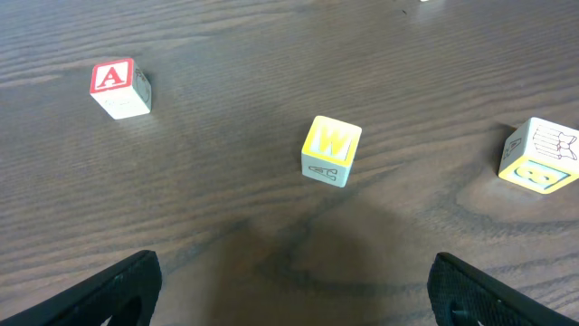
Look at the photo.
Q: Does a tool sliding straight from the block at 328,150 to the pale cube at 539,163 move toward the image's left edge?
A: no
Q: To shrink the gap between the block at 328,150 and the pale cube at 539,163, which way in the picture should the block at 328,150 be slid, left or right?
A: right
